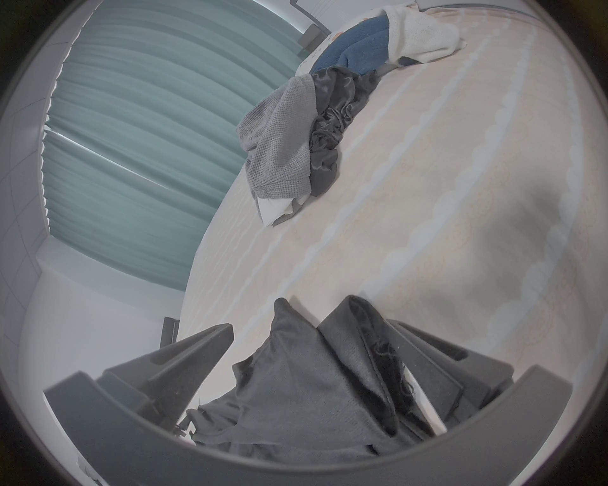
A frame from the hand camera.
(1) How far away from the viewer does point 235,125 sit?
A: 23.5 in
B: 41.9 in
Solution: B
(2) how far point 349,164 from point 300,185
A: 2.8 in
B: 1.4 in
Solution: A
(3) How far away does point 300,185 sit from the point where this was shot?
A: 5.4 in
B: 3.8 in
C: 2.6 in
D: 7.6 in
Solution: D
(4) Distance from camera to point 349,164: does it exceed 3.6 in?
A: No
B: Yes
Solution: B
(5) Quick one: point 346,199 nearer the lens than point 402,350?
A: No
B: Yes
Solution: A
